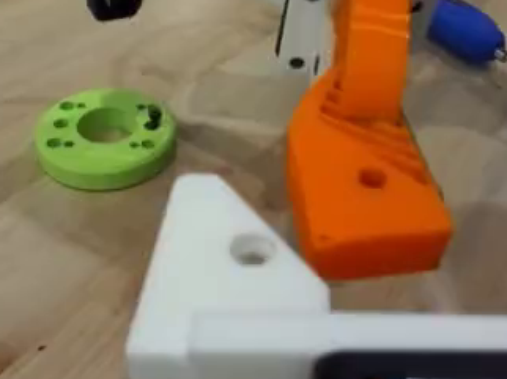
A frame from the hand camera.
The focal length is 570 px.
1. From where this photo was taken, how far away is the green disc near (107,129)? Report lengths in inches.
15.8 inches
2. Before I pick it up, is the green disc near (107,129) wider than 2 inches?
yes
